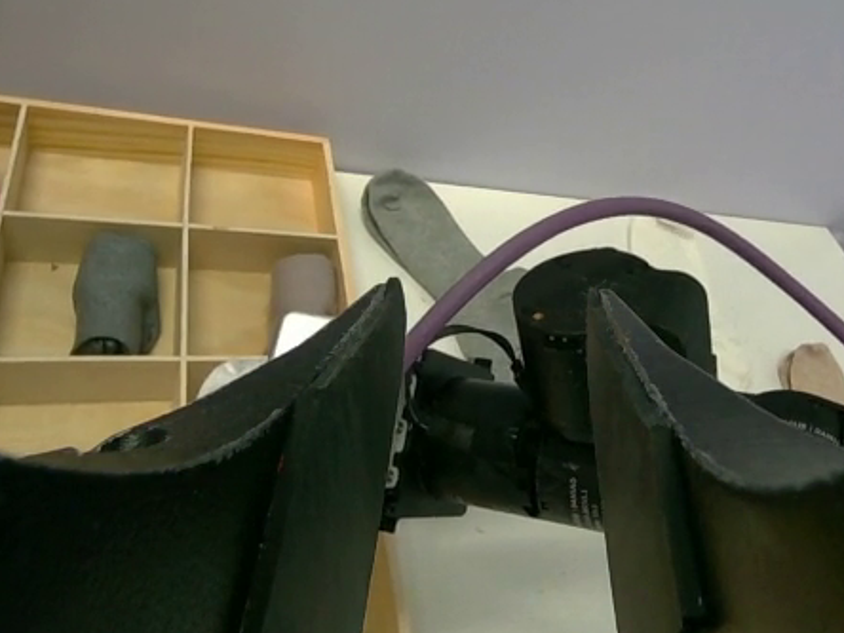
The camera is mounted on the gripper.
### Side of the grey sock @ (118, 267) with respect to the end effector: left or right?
The answer is left.

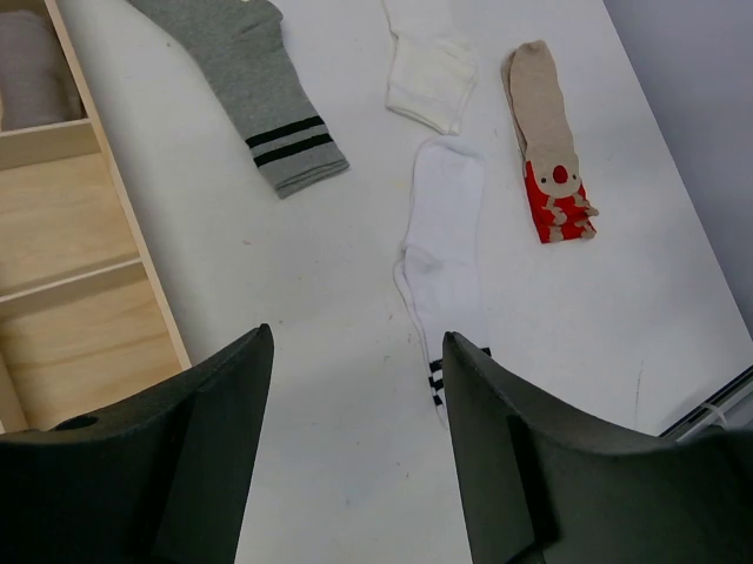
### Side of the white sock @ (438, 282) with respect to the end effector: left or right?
The answer is right.

